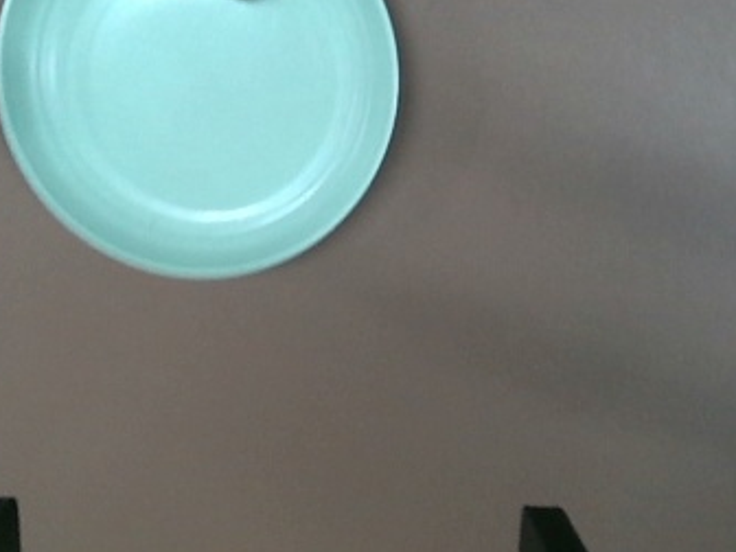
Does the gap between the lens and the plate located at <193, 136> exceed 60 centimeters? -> no
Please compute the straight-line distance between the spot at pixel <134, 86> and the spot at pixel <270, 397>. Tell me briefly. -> 19.0 centimeters or so.
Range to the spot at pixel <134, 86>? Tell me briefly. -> Roughly 42.8 centimeters.
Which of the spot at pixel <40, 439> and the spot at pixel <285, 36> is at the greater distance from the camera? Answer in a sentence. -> The spot at pixel <40, 439>, it's more distant.
